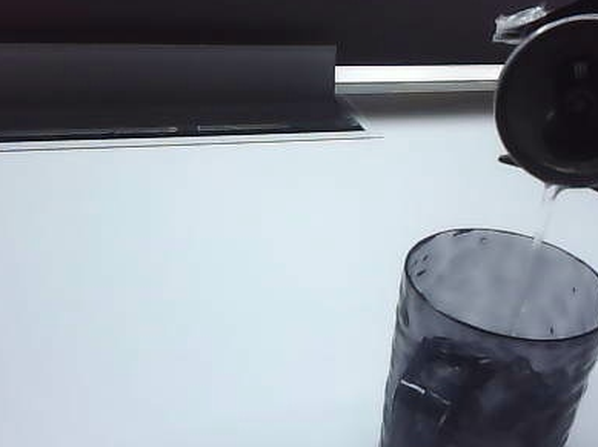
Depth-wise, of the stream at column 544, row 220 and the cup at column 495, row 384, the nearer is the cup.
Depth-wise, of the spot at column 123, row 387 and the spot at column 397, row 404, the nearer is the spot at column 397, row 404.
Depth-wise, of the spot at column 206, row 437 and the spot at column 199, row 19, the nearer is the spot at column 206, row 437.
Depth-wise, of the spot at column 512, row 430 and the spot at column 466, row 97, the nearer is the spot at column 512, row 430.
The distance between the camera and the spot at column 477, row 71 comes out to 816 mm.
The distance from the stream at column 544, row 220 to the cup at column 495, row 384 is 306 mm.
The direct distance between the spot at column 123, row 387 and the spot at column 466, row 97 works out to 550 mm.
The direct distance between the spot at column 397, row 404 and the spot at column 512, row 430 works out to 50 mm.
